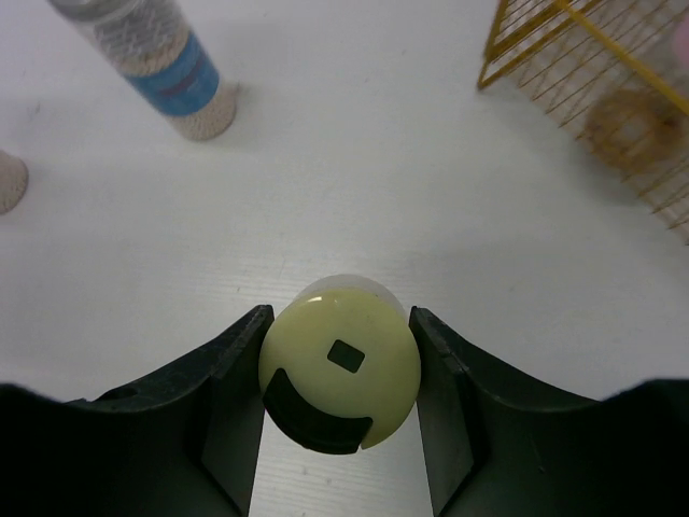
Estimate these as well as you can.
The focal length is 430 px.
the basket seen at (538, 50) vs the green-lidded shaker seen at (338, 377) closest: green-lidded shaker
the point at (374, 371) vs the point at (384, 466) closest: point at (374, 371)
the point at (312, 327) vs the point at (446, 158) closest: point at (312, 327)
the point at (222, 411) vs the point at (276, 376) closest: point at (222, 411)
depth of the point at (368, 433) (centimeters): 11.4
